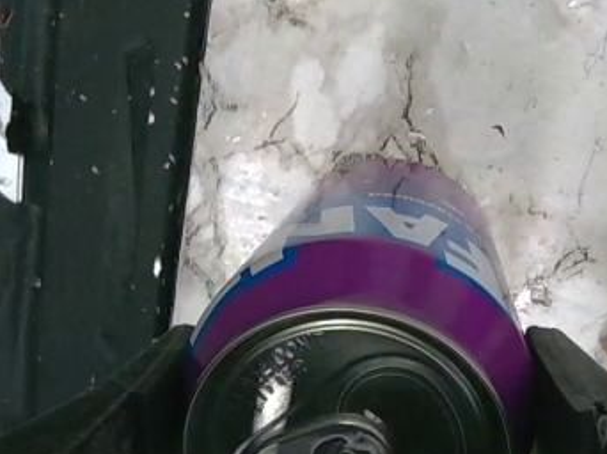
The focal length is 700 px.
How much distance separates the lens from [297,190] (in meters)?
0.220

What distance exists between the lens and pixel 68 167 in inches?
9.14

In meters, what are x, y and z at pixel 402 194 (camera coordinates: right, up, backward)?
(0.023, 0.008, -0.164)

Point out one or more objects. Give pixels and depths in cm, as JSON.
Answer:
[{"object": "purple beverage can", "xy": [352, 437], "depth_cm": 11.0}, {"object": "black mounting rail", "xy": [6, 144], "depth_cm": 23.3}]

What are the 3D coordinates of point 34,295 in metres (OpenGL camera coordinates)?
(-0.089, -0.023, -0.246)

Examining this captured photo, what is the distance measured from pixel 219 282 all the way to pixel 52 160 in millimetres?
64

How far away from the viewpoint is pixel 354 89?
0.209 meters

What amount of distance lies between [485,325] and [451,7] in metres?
0.115

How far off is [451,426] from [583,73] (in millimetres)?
130

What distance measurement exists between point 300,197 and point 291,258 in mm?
97

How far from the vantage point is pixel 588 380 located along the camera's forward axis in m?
0.103

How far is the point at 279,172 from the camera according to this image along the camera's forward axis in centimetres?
22.0

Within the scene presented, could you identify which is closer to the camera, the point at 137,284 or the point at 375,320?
the point at 375,320

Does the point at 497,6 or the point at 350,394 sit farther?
the point at 497,6

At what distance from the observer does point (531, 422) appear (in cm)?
11.7

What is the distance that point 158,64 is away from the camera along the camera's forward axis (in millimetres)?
219

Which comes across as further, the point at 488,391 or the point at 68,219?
the point at 68,219

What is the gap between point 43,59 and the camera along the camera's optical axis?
0.225 m
